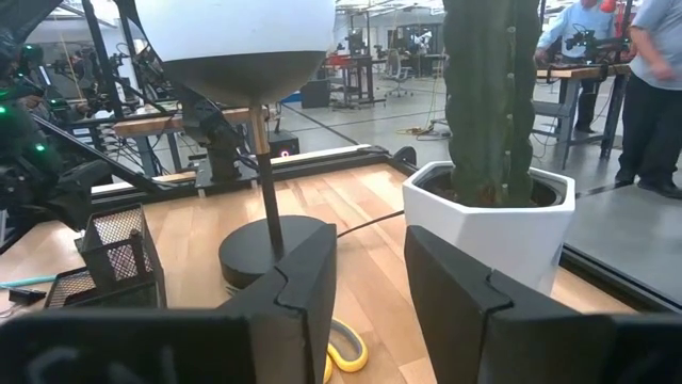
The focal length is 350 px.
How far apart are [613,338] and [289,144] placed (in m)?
2.706

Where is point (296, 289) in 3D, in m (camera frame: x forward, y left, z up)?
(0.065, 0.008, -0.018)

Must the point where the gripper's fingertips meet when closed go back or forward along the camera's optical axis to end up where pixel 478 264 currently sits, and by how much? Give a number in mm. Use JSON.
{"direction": "back", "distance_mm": 32}

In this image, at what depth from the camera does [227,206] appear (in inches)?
26.07

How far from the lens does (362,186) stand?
71.1 cm

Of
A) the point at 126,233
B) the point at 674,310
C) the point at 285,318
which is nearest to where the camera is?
the point at 285,318

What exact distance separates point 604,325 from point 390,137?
3.826 meters

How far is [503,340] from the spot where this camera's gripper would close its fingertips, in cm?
5.7

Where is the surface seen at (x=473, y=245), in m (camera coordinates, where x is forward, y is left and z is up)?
(0.257, -0.100, -0.040)

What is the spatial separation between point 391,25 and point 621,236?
148.28 inches

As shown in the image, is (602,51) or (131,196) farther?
(602,51)

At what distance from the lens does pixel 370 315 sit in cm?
35.5

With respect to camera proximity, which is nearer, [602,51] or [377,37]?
[602,51]

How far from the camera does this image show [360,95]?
476.4 cm

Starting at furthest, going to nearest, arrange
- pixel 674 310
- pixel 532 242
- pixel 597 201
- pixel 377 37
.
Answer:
pixel 377 37
pixel 597 201
pixel 674 310
pixel 532 242

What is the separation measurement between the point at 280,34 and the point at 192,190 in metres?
0.506

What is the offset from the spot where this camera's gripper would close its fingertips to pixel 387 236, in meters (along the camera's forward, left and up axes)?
(0.398, -0.058, -0.047)

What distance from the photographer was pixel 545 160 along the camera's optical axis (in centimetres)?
327.8

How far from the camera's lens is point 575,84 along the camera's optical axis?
112.27 inches

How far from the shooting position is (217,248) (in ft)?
1.683

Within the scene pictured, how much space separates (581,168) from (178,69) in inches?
148.80

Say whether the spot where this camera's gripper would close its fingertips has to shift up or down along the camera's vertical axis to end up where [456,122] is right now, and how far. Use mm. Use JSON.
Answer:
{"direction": "up", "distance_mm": 75}

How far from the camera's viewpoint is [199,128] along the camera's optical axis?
0.658 metres

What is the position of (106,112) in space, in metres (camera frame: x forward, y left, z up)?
(1.902, 1.306, 0.441)

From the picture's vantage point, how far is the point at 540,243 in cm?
25.3

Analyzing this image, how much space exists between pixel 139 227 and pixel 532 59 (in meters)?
0.421
